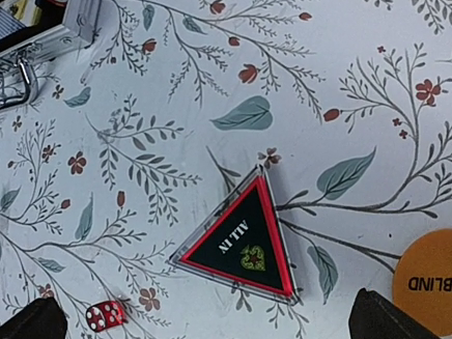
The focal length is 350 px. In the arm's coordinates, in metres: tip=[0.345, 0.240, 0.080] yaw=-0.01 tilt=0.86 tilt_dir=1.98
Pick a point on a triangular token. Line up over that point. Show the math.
Triangular token: pixel (238, 245)
Spot straight below the gripper: (269, 293)
Error right in the picture ~ -0.014 m
Error up in the picture ~ 0.024 m
Picture right, in the arm's axes = (cos(yaw), sin(yaw)) = (cos(-0.01), sin(-0.01)) = (1.000, -0.010)
Picture up, in the arm's axes = (-sin(yaw), cos(yaw)) = (0.010, 1.000)
Move = error right * picture right + error up * picture up = -0.014 * (1.000, -0.010) + 0.024 * (0.010, 1.000) = (-0.014, 0.024) m
Target = tip + move = (0.345, 0.240) + (-0.014, 0.024) = (0.331, 0.264) m
Length of the move = sqrt((-0.014)**2 + 0.024**2) = 0.028 m
Already lined up (within 0.02 m)? 0.028 >= 0.02, so no
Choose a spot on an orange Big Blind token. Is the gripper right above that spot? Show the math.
Orange Big Blind token: pixel (444, 273)
Spot straight below the gripper: (269, 293)
Error right in the picture ~ 0.081 m
Error up in the picture ~ 0.002 m
Picture right, in the arm's axes = (cos(yaw), sin(yaw)) = (cos(-0.01), sin(-0.01)) = (1.000, -0.010)
Picture up, in the arm's axes = (-sin(yaw), cos(yaw)) = (0.010, 1.000)
Move = error right * picture right + error up * picture up = 0.081 * (1.000, -0.010) + 0.002 * (0.010, 1.000) = (0.081, 0.001) m
Target = tip + move = (0.345, 0.240) + (0.081, 0.001) = (0.426, 0.241) m
Length of the move = sqrt(0.081**2 + 0.001**2) = 0.081 m
Lined up (within 0.02 m)? 0.081 >= 0.02, so no
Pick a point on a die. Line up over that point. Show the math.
Die: pixel (106, 314)
Spot straight below the gripper: (269, 293)
Error right in the picture ~ -0.090 m
Error up in the picture ~ -0.015 m
Picture right, in the arm's axes = (cos(yaw), sin(yaw)) = (cos(-0.01), sin(-0.01)) = (1.000, -0.010)
Picture up, in the arm's axes = (-sin(yaw), cos(yaw)) = (0.010, 1.000)
Move = error right * picture right + error up * picture up = -0.090 * (1.000, -0.010) + (-0.015) * (0.010, 1.000) = (-0.090, -0.014) m
Target = tip + move = (0.345, 0.240) + (-0.090, -0.014) = (0.255, 0.226) m
Length of the move = sqrt((-0.090)**2 + (-0.014)**2) = 0.091 m
Already lined up (within 0.02 m)? 0.091 >= 0.02, so no
